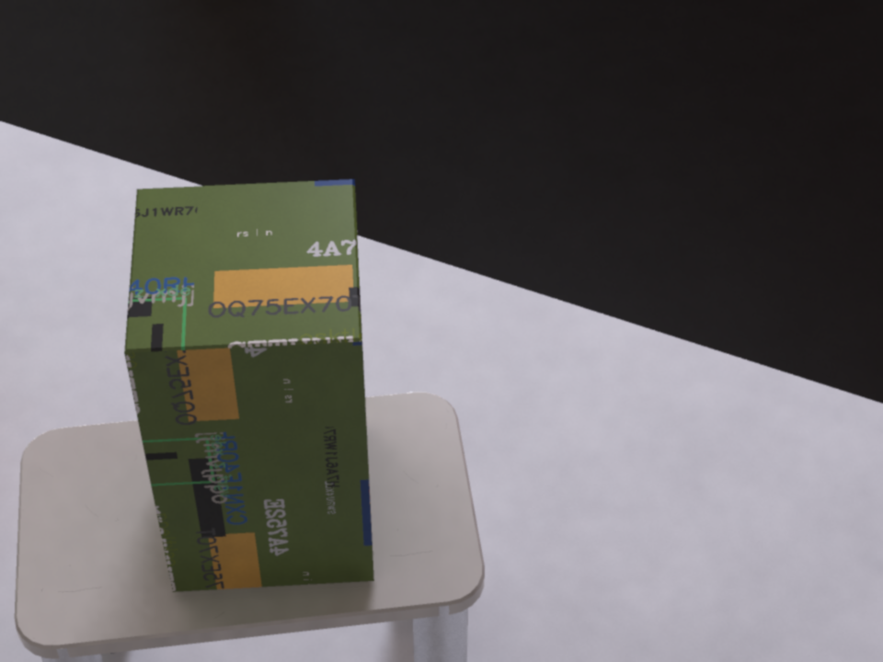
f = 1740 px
Operator: How far apart, point to point, are the spot at pixel column 374, row 507 and the box seen at column 252, row 382?
Robot: The real-world distance between the spot at pixel column 374, row 507 and the box seen at column 252, row 382 is approximately 120 mm.
Operator: Is it the case that the box seen at column 252, row 382 is closer to the camera than the spot at pixel column 410, row 419?
Robot: yes
Operator: Depth estimate for the spot at pixel column 491, row 143, please.
Robot: The spot at pixel column 491, row 143 lies at roughly 2158 mm from the camera.
Operator: I want to know how far the spot at pixel column 383, row 428 is from the camera.
Robot: Judging by eye, the spot at pixel column 383, row 428 is 653 mm from the camera.
Operator: nearer the camera? the spot at pixel column 22, row 602 or the spot at pixel column 469, row 610
Robot: Of the two, the spot at pixel column 22, row 602 and the spot at pixel column 469, row 610, the one nearest the camera is the spot at pixel column 22, row 602.
Operator: distance between the spot at pixel column 383, row 428 and the spot at pixel column 38, row 325?
Robot: distance from the spot at pixel column 383, row 428 to the spot at pixel column 38, row 325 is roughly 278 mm
